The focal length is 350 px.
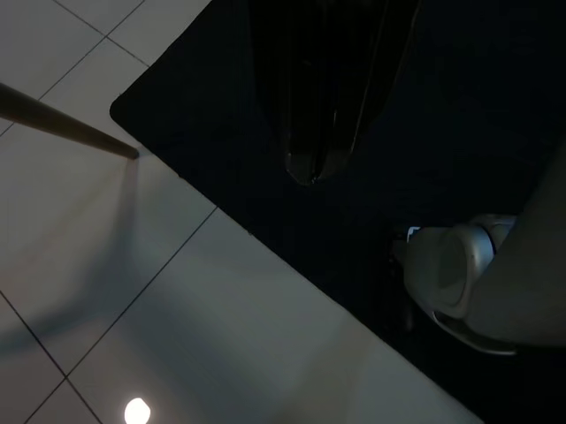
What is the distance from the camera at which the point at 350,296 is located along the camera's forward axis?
610mm

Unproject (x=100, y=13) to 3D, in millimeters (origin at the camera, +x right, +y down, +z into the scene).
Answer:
(-474, -523, 896)

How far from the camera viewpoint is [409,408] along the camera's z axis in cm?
55.1

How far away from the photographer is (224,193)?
722 mm

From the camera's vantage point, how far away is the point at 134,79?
820mm

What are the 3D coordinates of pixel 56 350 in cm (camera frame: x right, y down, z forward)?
(-45.1, 26.5, 68.5)

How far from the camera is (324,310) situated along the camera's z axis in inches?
24.29

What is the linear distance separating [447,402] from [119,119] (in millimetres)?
865

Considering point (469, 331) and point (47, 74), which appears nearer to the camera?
point (469, 331)

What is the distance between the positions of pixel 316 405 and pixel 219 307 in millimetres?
239

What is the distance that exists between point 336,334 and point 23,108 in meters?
0.589

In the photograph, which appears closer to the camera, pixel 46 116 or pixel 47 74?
pixel 46 116

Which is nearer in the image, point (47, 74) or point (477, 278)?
point (477, 278)

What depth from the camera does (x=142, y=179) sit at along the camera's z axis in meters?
0.755

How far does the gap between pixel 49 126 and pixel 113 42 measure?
17.87 inches

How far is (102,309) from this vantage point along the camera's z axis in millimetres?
696

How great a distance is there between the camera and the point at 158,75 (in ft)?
2.763
